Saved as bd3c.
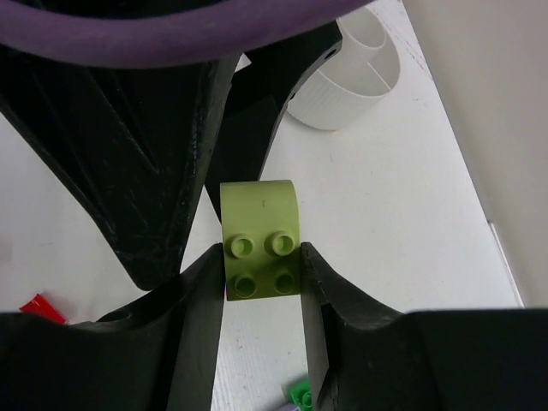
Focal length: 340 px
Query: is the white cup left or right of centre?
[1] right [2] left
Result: [1] right
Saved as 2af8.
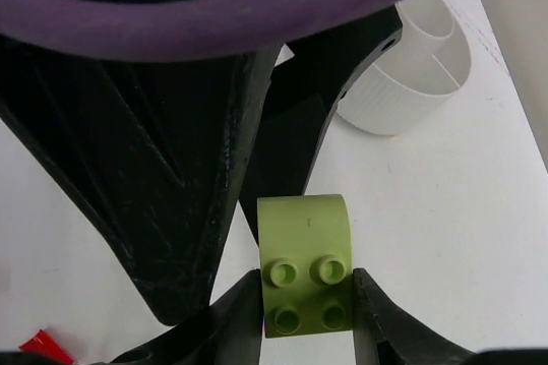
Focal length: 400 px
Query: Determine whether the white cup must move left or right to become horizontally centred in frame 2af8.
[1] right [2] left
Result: [2] left
